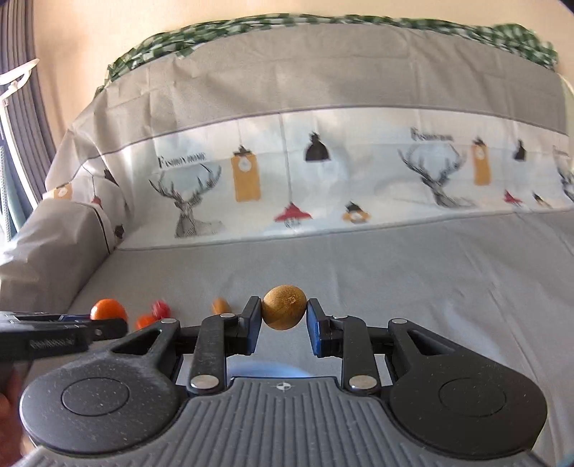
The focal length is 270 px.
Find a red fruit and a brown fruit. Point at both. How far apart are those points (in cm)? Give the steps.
Red fruit: pixel (160, 308), depth ≈ 38.7 cm
Brown fruit: pixel (283, 307), depth ≈ 13.4 cm
Difference in the image plane ≈ 21.1 cm
Depth difference = 38.7 - 13.4 = 25.3 cm
Distance = √(difference in the image plane² + depth difference²) = √(21.1² + 25.3²) = 32.9 cm
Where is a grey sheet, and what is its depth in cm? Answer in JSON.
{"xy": [489, 282], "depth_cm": 35.5}
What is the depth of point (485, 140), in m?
0.526
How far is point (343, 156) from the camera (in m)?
0.579
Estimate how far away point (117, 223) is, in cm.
60.3
